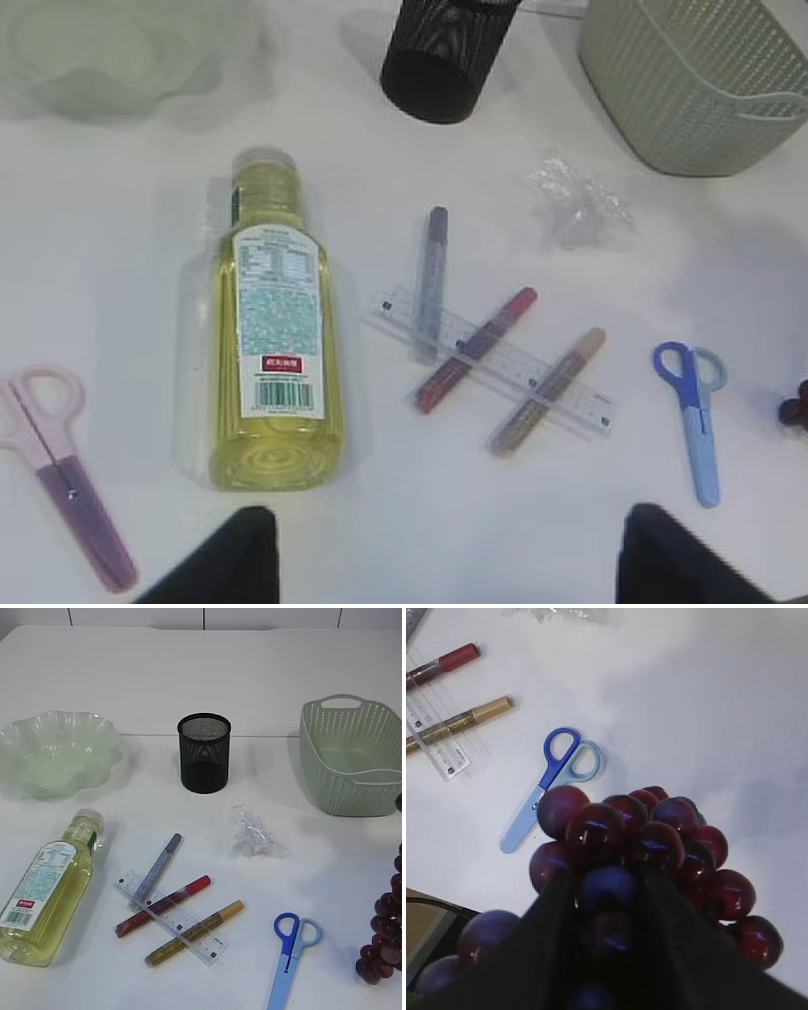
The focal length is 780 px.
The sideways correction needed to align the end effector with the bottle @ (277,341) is 80 mm left.
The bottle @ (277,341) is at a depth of 373 mm.
